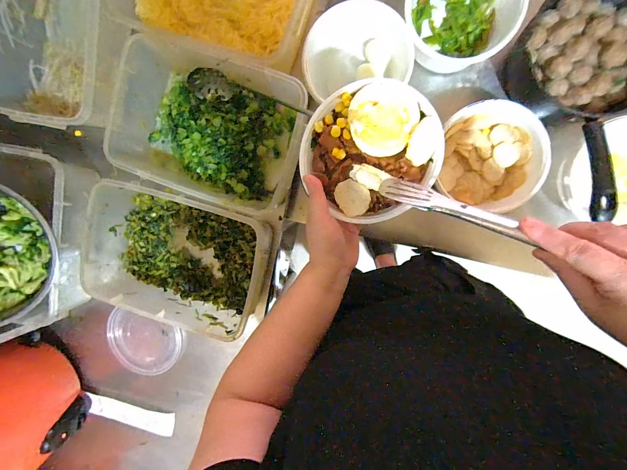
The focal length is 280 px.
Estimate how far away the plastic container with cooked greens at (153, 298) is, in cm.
51.8
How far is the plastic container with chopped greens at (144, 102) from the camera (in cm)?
49.0
